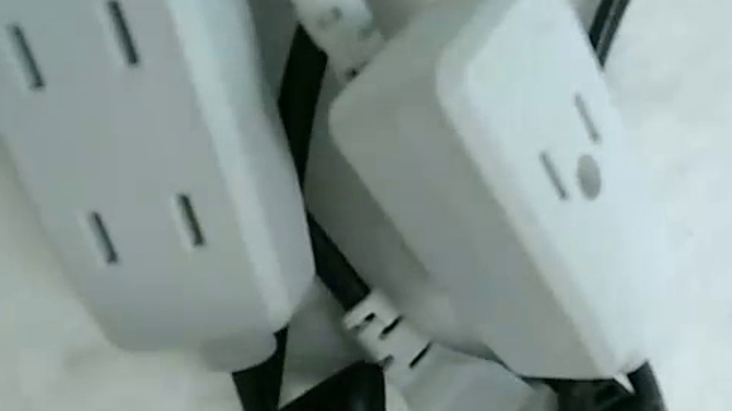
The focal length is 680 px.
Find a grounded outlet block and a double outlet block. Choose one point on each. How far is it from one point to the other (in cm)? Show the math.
Grounded outlet block: pixel (502, 166), depth: about 7.6 cm
Double outlet block: pixel (137, 149), depth: about 7.9 cm
Difference across the image: about 4.2 cm
Depth difference = 7.9 - 7.6 = 0.3 cm
Straight-line distance = sqrt(difference across the image^2 + depth difference^2) = sqrt(4.2^2 + 0.3^2) = 4.2 cm
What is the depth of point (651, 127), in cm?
11.2
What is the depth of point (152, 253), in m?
0.084
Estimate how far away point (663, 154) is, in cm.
11.3
